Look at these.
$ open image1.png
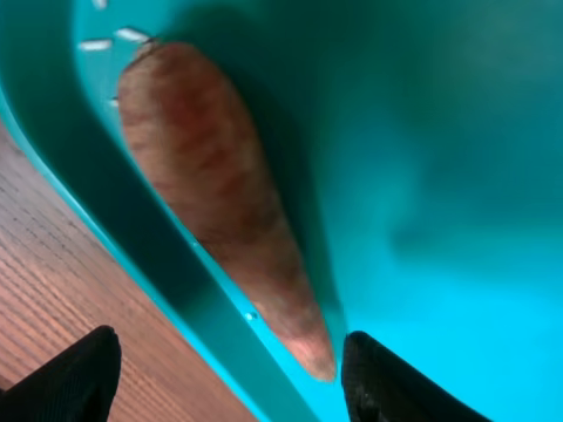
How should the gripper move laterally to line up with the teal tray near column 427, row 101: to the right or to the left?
right
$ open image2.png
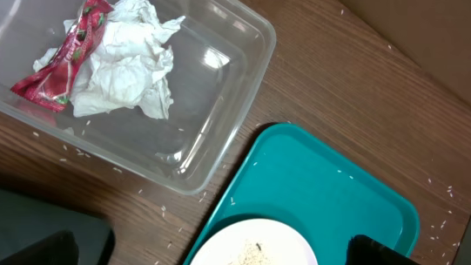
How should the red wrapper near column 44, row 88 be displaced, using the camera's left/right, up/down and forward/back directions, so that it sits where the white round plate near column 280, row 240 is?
10.5 inches right / 7.4 inches down / 3.5 inches forward
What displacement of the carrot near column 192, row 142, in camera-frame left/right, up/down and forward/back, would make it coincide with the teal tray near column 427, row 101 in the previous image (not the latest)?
2.1 inches right / 0.5 inches up / 0.6 inches forward
